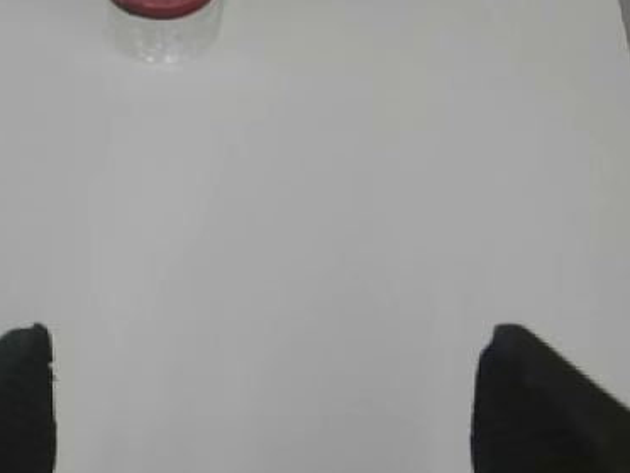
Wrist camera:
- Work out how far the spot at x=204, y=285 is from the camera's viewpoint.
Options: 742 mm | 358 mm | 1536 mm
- 358 mm
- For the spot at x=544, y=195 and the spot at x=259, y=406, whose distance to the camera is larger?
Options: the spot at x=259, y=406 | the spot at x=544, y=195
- the spot at x=544, y=195
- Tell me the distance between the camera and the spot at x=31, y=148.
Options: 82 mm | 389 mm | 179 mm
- 389 mm
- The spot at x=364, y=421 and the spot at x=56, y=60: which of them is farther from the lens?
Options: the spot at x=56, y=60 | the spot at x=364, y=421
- the spot at x=56, y=60
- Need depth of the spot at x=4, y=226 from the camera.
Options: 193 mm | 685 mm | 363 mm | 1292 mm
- 363 mm
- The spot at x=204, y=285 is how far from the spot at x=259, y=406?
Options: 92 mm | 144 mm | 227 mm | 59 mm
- 59 mm
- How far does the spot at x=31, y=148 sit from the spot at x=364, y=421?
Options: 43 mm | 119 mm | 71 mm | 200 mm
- 200 mm
